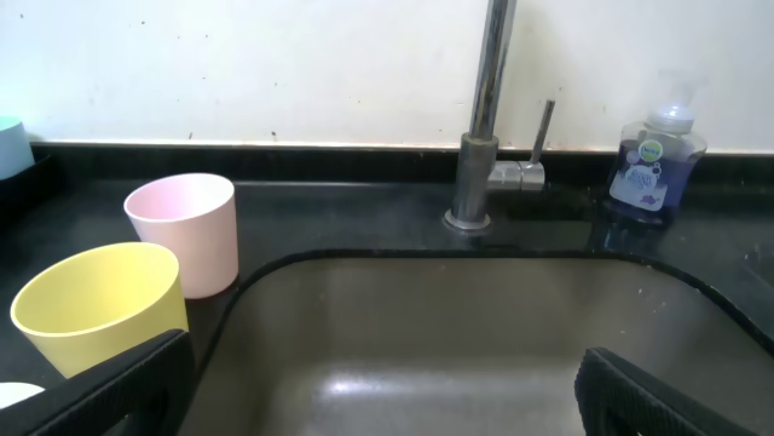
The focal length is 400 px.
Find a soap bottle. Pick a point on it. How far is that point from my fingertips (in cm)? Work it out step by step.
Where the fingertips would meet: at (386, 343), depth ≈ 9.9 cm
Soap bottle: at (662, 149), depth ≈ 42.5 cm
Ahead = object depth - fingertip depth = 42.5 - 9.9 = 32.6 cm
Right of the fingertips ≈ 29.9 cm
Down from the fingertips ≈ -10.9 cm
Total distance = √(ahead² + right² + down²) = √(32.6² + 29.9² + (-10.9)²) = 45.6 cm
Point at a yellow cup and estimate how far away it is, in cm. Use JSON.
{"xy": [103, 302], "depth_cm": 24.0}
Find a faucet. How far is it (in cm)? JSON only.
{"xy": [485, 175], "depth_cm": 40.3}
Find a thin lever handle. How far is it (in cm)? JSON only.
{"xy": [549, 102], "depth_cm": 38.5}
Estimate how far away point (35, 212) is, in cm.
43.5
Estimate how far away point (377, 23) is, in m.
0.432
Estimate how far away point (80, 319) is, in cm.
22.8
